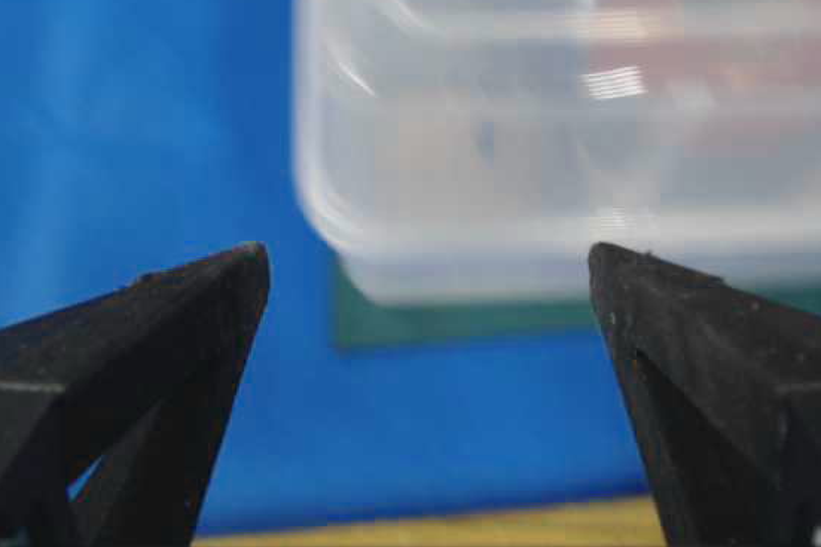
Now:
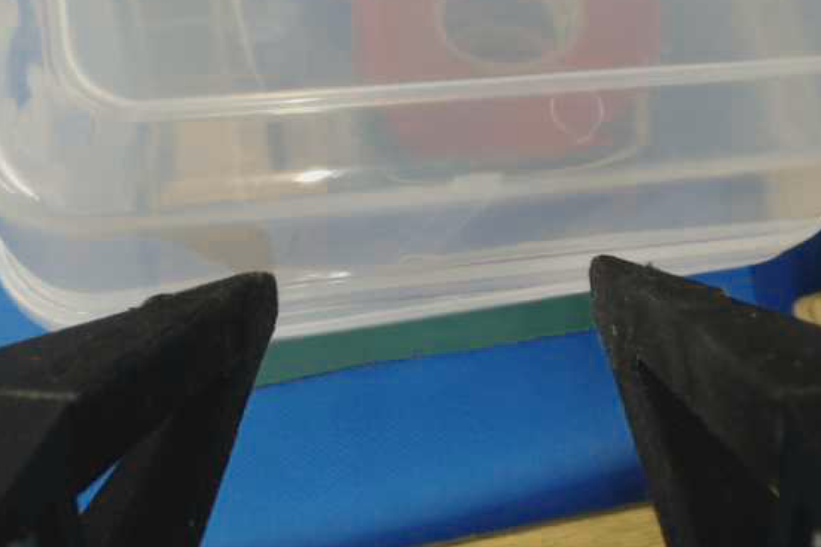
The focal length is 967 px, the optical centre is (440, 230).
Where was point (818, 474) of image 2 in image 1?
on the gripper
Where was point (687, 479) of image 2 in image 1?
on the gripper
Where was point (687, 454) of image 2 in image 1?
on the gripper
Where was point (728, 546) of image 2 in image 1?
on the gripper
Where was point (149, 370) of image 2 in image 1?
on the gripper
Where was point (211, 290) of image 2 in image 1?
on the gripper
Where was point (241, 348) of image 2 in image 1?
on the gripper
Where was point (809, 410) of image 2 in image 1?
on the gripper
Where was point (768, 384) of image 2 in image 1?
on the gripper
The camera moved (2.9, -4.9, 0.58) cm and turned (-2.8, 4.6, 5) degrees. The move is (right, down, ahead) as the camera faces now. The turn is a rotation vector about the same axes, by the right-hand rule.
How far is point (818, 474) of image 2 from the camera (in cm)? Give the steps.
In image 1: it moves with the camera, so can't triangulate
Depth by eye: about 7.9 cm
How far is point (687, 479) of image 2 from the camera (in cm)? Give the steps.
In image 1: it moves with the camera, so can't triangulate
Depth by eye: about 12.0 cm
